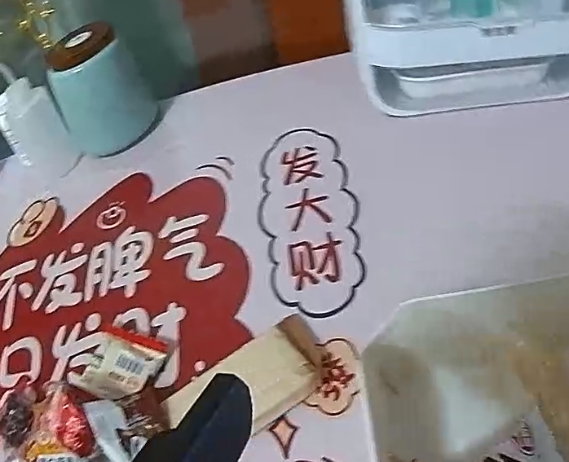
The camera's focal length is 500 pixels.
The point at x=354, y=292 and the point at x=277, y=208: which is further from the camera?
the point at x=277, y=208
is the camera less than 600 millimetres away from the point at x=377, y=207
yep
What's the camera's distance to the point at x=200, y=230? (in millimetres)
460 millimetres
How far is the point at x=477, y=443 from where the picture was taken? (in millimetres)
275 millimetres
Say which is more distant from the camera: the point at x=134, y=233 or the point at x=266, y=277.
the point at x=134, y=233
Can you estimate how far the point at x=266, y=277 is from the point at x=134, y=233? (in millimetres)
159 millimetres
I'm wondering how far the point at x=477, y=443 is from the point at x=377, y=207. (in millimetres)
217 millimetres
